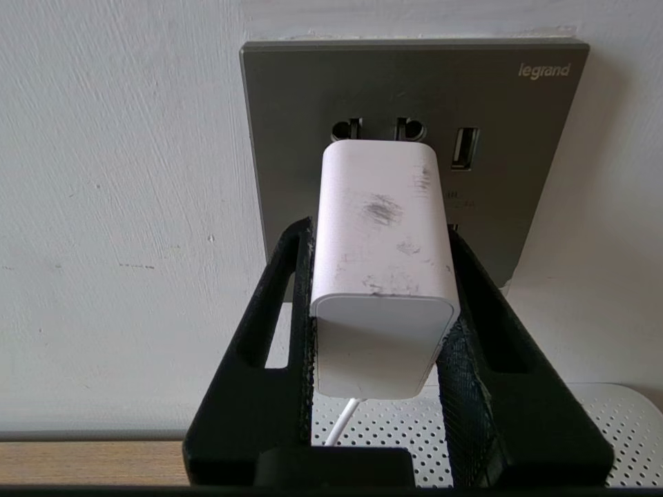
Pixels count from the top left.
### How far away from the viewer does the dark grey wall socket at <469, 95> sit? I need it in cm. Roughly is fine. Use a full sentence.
Measured from the camera, the dark grey wall socket at <469, 95> is 12cm away.

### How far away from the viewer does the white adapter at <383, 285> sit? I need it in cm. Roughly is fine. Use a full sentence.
Measured from the camera, the white adapter at <383, 285> is 9cm away.

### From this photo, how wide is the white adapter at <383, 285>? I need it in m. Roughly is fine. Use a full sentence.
Side to side, the width of the white adapter at <383, 285> is about 0.03m.

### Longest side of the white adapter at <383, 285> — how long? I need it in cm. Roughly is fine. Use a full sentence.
Judging from the image, the white adapter at <383, 285> is about 7cm long.

